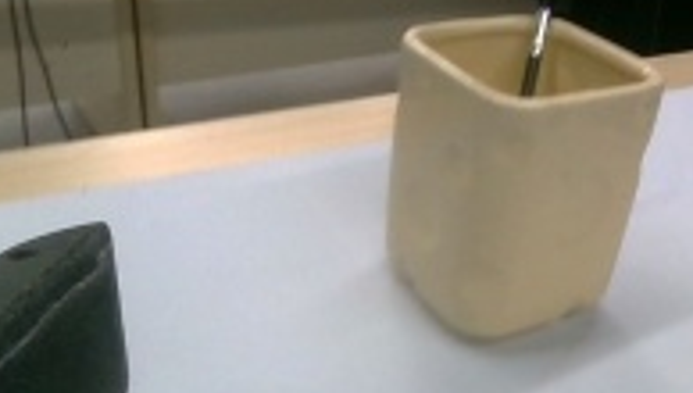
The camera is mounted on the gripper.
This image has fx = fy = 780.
**Are the camera and the spot at pixel 609,219 separated by more than 0.4 m?**
No

**the depth at the thin brush near 541,48, in metres?**
The thin brush near 541,48 sits about 0.324 m away.

**What depth does the camera see the cup near 516,180 at, in metres?**
The depth is 0.265 m.

